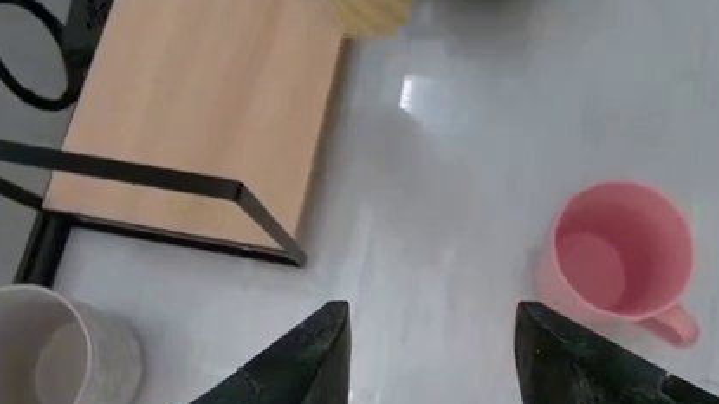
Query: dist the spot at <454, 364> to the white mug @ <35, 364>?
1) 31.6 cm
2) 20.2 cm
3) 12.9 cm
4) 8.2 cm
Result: 1
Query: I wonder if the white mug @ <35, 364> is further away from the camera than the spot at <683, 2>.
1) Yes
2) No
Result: 2
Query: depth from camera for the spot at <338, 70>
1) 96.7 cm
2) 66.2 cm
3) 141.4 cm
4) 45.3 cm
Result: 4
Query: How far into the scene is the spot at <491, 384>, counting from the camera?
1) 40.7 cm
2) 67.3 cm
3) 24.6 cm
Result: 1
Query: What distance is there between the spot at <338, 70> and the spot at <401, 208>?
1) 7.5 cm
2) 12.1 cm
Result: 2
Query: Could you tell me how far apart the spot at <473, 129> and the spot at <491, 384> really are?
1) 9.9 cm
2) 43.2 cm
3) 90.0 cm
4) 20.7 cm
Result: 4
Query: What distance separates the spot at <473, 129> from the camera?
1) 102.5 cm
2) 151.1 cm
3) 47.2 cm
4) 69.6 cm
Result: 3
